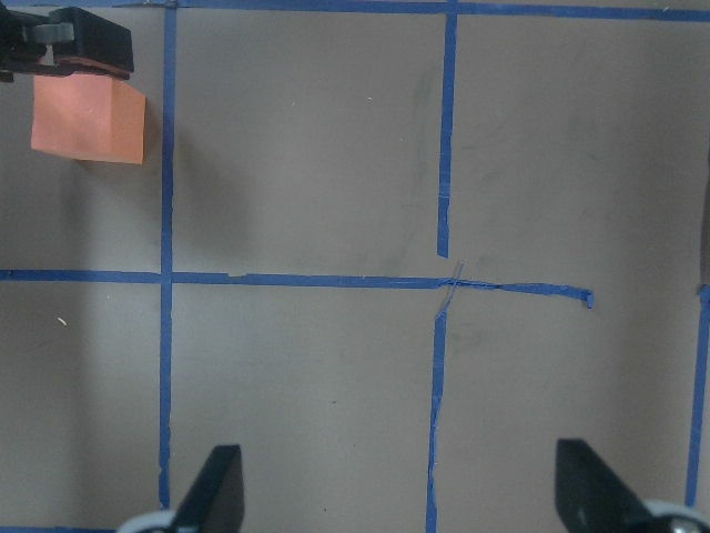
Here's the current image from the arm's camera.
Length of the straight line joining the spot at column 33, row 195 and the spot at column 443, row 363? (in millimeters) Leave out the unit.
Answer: 391
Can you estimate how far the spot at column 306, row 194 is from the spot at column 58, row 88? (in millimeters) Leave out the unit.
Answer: 206
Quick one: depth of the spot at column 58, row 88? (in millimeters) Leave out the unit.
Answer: 388
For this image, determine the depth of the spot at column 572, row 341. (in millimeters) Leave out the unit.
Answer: 461
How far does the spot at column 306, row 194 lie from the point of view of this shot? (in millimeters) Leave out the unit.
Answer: 451
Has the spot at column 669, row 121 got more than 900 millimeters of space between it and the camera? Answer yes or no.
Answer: no
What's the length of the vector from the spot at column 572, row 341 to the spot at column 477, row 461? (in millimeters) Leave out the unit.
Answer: 138
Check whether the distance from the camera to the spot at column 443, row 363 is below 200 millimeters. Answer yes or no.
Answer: no
